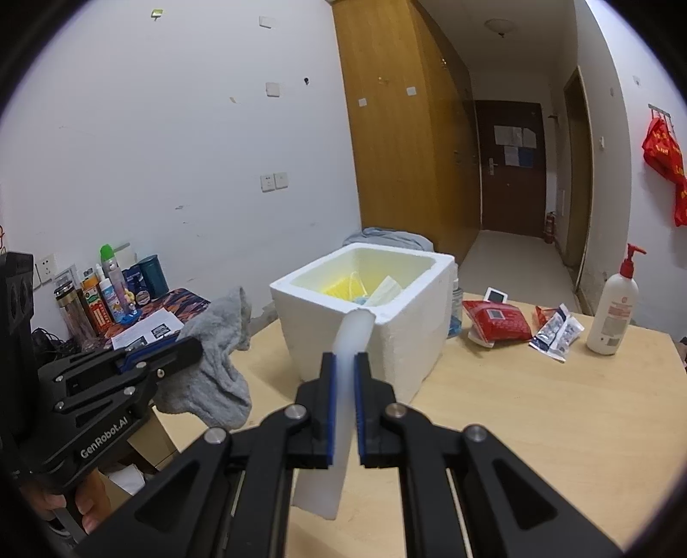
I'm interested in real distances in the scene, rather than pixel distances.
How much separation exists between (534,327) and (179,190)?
47.06 inches

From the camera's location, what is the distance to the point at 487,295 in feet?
1.615

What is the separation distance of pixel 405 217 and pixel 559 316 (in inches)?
57.30

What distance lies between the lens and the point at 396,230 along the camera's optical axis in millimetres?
1791

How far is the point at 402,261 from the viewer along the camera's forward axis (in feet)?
1.195

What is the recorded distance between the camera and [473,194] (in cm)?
274.6

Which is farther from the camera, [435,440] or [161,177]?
[161,177]

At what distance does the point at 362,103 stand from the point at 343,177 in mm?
570

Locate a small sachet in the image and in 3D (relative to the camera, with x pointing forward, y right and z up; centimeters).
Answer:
(555, 332), at (34.8, 37.0, -7.0)

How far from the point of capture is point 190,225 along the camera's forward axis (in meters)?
0.915

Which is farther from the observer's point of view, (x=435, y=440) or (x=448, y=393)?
(x=448, y=393)

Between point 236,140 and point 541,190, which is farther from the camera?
point 541,190

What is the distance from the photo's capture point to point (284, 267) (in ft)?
4.552

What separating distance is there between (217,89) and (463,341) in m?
1.316

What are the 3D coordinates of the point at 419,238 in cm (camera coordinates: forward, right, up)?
(162.4, 48.6, 34.3)

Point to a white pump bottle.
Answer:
(612, 309)

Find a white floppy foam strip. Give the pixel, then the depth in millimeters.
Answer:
(343, 386), 111 millimeters

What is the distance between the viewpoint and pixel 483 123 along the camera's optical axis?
2845 mm

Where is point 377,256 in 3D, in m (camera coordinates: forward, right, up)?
(0.391, 0.050, 0.054)

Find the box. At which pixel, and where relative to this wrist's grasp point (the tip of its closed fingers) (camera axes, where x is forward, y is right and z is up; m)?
(387, 348), offset (0.099, 0.037, -0.013)

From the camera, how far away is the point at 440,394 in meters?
0.321

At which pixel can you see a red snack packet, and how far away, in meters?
(496, 326), 0.354 meters
